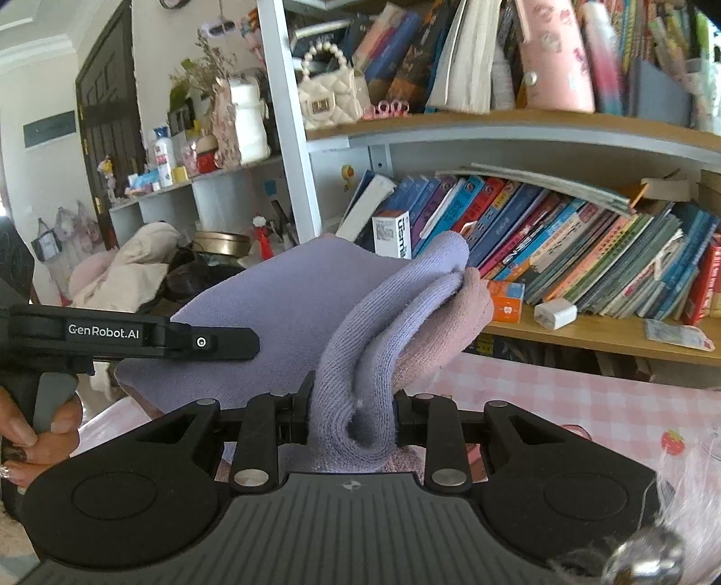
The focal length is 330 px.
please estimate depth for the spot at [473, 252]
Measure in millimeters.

485 mm.

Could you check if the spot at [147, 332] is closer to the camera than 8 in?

Yes.

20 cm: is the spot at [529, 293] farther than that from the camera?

Yes.

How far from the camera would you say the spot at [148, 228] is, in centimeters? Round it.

74 cm.

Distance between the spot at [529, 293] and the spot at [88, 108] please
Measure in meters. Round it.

2.60 m.

